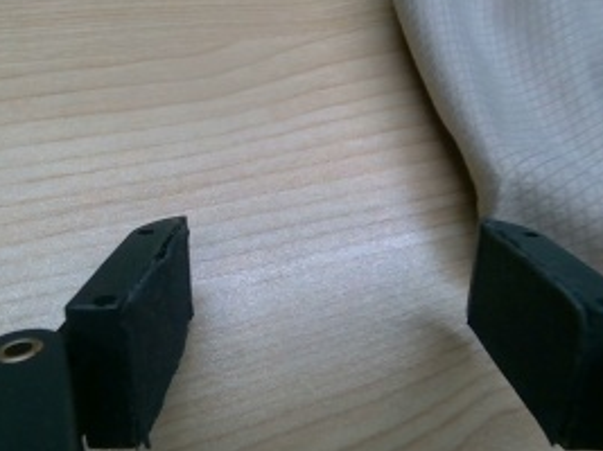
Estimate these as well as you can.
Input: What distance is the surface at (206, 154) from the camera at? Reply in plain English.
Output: The estimated depth of the surface at (206, 154) from the camera is 12.9 centimeters.
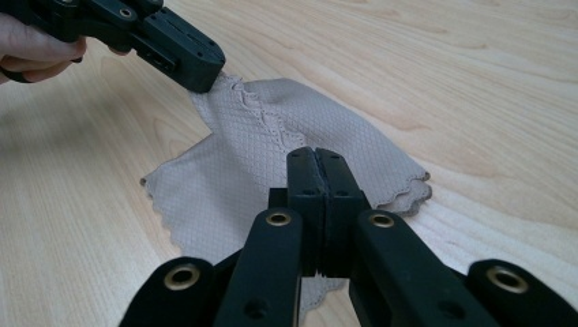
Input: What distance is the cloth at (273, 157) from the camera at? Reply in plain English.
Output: The estimated depth of the cloth at (273, 157) from the camera is 13.6 centimeters.
